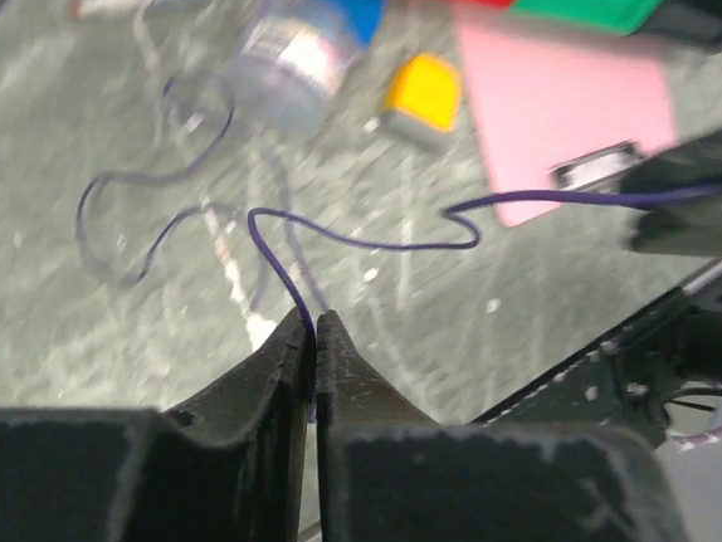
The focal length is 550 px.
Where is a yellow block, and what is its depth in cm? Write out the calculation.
Position in the image: (425, 89)
Edges: (416, 120), (438, 58)
Size in pixels = √((438 - 416)² + (120 - 58)²) = 66 px
True size ≈ 4.3 cm
Depth = focal length × true size / size in pixels = 550 × 4.3 / 66 = 35.8 cm
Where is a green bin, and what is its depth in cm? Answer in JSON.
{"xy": [606, 1], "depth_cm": 37.4}
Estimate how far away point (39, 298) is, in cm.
26.7
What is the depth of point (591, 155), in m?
0.43
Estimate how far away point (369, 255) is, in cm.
35.0
